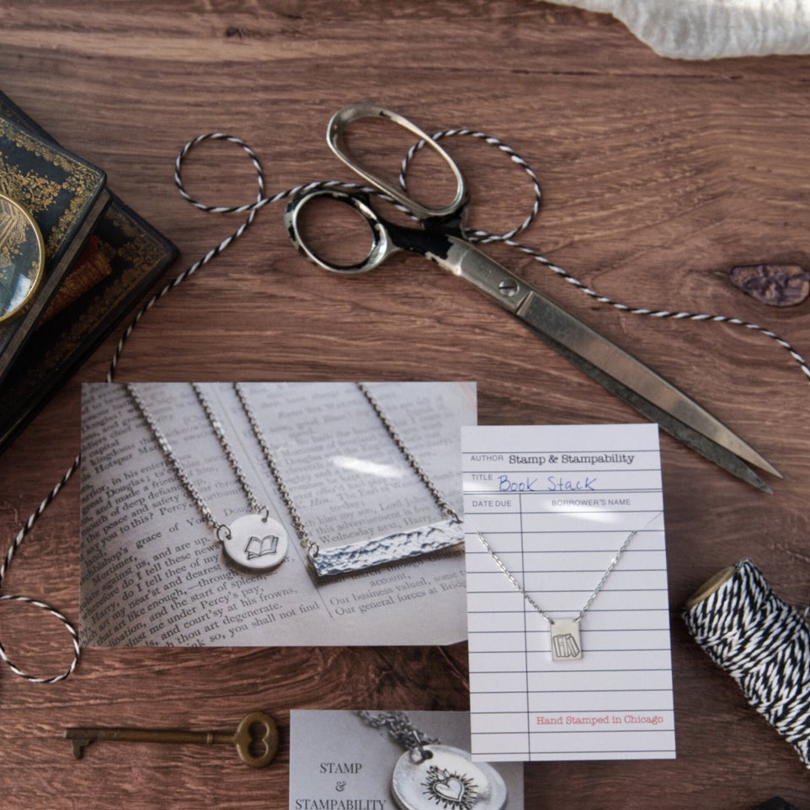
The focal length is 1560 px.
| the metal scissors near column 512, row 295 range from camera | 59.2 centimeters |
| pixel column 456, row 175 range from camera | 60.5 centimeters |
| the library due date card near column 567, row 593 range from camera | 58.3 centimeters |
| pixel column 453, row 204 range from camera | 60.0 centimeters |
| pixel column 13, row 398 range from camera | 58.0 centimeters |
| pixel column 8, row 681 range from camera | 59.5 centimeters |
